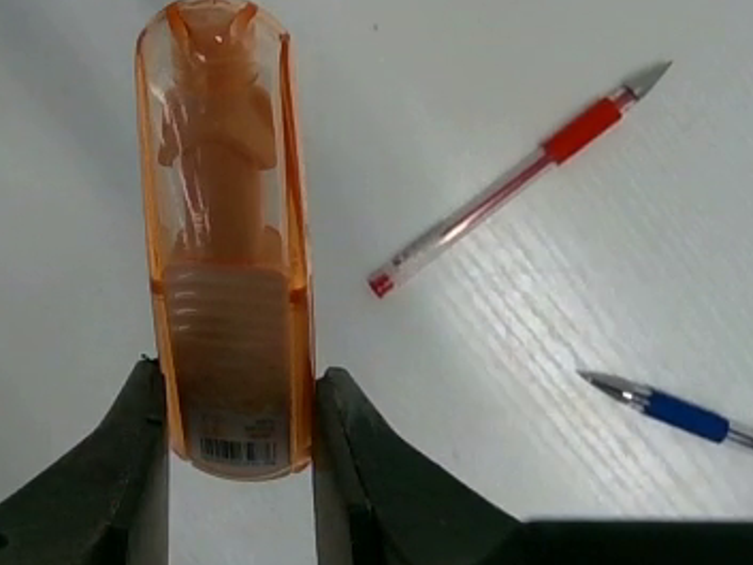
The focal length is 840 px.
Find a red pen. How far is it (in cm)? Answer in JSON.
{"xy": [604, 111], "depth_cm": 31.0}
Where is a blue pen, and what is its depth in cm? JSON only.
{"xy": [647, 399], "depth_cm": 31.4}
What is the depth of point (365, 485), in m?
0.09
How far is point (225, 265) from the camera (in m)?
0.12
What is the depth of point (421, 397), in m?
0.33
